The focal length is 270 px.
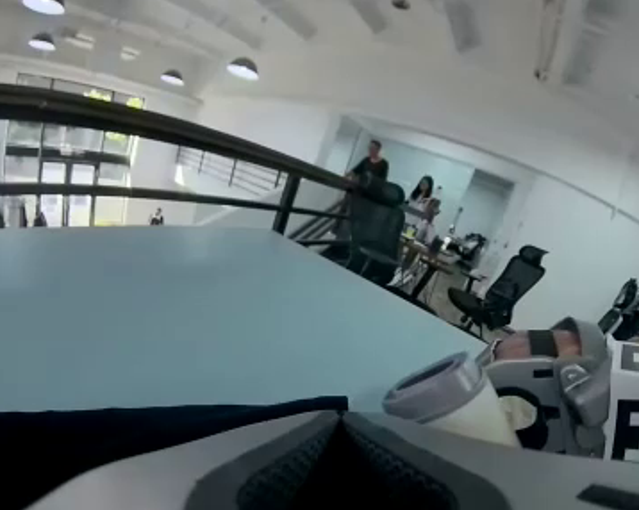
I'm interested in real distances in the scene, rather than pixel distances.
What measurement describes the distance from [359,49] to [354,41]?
222mm

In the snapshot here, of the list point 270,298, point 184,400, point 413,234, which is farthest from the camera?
point 413,234

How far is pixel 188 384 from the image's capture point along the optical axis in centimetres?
26.1

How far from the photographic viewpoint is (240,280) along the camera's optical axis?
53.3 cm

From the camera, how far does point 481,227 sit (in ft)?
16.728

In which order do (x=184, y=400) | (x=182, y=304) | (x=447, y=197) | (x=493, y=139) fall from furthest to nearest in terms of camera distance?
(x=447, y=197) → (x=493, y=139) → (x=182, y=304) → (x=184, y=400)

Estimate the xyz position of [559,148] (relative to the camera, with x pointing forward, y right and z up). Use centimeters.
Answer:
(275.1, 317.5, 150.5)

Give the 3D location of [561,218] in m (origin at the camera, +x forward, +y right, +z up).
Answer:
(2.839, 3.217, 0.559)

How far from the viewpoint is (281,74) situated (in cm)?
519.0

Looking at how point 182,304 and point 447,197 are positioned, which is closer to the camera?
point 182,304

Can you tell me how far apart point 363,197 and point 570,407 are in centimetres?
168.1

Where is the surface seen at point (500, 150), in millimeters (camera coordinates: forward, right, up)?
(3216, 2498, 1511)

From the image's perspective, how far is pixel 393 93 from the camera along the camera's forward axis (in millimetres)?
3995

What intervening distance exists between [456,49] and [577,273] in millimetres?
3649

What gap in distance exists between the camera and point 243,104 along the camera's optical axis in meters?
5.816

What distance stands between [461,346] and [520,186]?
16.938 ft

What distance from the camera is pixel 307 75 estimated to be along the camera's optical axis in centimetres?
484.0

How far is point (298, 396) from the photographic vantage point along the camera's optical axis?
0.299 m

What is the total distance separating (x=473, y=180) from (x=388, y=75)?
276.3cm

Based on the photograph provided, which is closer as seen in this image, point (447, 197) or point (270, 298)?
point (270, 298)

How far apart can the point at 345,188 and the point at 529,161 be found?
3145 mm

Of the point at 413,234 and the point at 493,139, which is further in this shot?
the point at 493,139

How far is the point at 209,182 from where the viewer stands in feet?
21.855
